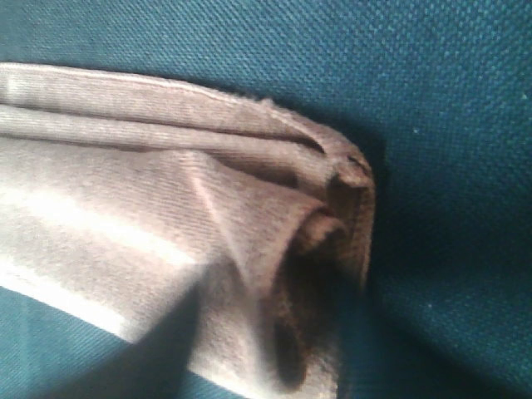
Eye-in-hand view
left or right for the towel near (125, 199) left
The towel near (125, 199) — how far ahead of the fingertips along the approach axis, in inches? 0.7
